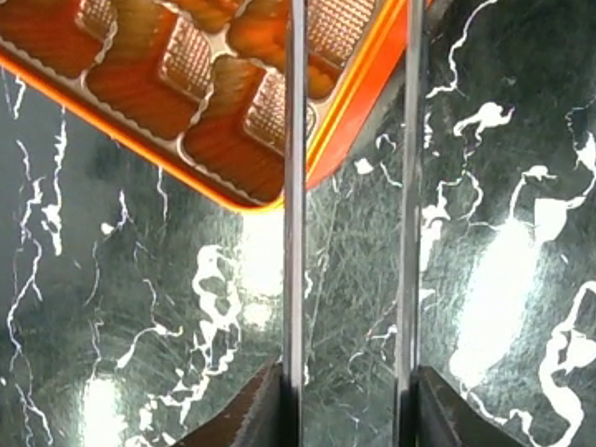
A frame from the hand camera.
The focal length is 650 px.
| the orange box at 138,5 axial distance ahead of gripper | 156 millimetres. |
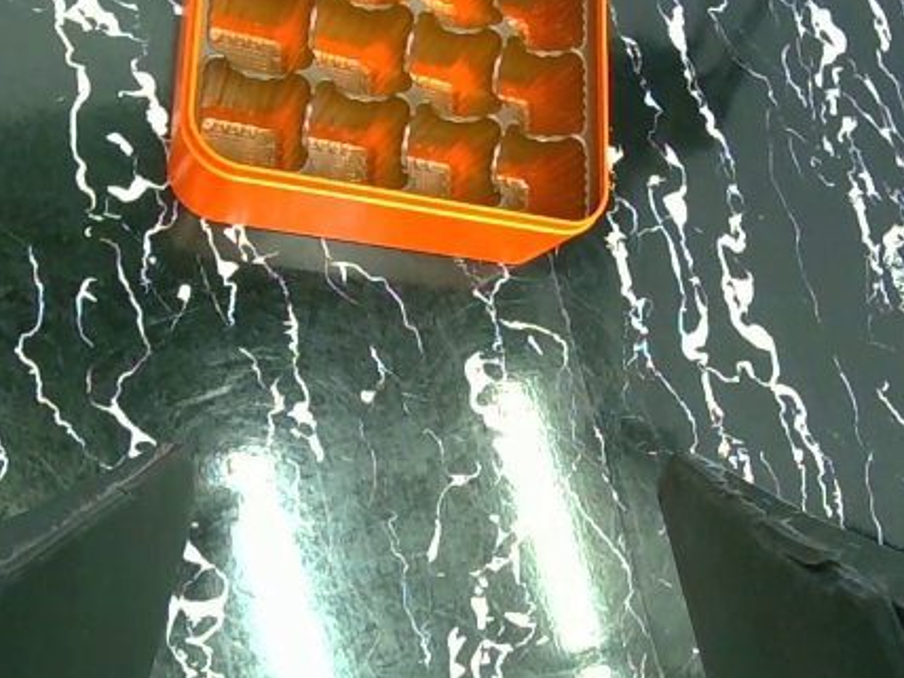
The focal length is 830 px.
| the orange box at 396,58 axial distance ahead of gripper | 262 millimetres. |
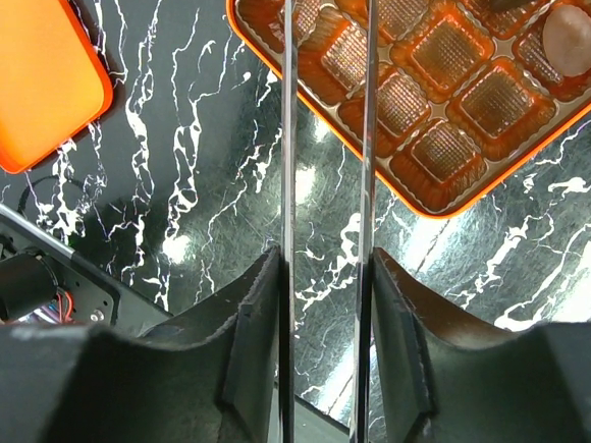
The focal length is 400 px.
| the chocolate at 572,40 axial distance ahead of gripper | 116 millimetres. |
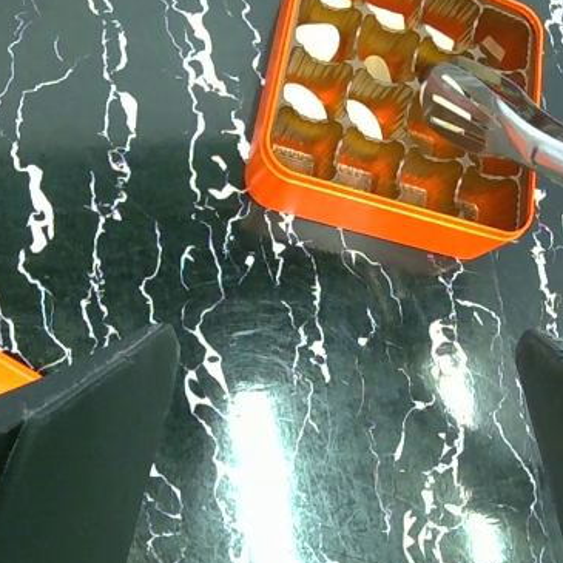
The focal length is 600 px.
| the orange box at 372,16 axial distance ahead of gripper | 311 millimetres. |
